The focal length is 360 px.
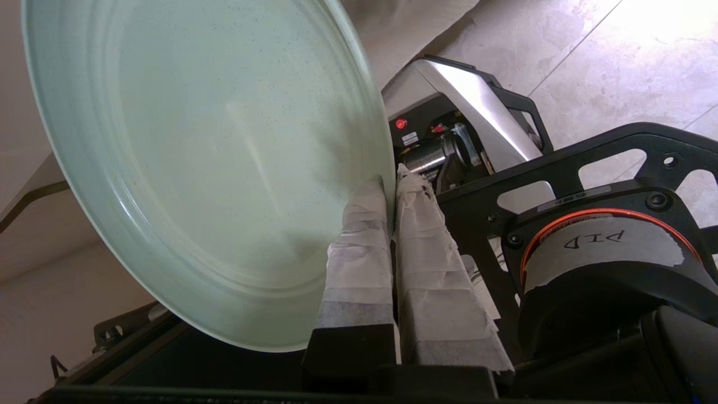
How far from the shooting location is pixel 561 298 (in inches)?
6.61

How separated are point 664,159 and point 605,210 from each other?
48 mm

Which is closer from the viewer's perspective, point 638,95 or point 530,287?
point 530,287

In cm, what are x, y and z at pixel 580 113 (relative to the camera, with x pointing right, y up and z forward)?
(60.2, 24.6, 98.6)

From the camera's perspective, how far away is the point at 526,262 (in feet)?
0.738

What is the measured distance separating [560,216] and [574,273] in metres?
0.060

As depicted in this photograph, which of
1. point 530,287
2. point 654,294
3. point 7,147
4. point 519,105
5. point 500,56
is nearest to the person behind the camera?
point 654,294

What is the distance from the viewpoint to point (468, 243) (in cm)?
26.6

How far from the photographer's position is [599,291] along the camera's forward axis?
0.519 ft

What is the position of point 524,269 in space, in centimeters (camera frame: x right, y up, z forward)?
(10.3, -4.2, 22.7)

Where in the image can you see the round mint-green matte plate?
[213, 169]

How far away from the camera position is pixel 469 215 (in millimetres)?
258

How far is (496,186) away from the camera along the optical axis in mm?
243

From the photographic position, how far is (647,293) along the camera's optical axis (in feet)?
0.492

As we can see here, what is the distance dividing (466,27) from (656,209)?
95.6cm

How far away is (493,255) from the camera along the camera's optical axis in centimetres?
25.9

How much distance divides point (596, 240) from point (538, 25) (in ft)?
3.166

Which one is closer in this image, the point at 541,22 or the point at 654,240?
the point at 654,240
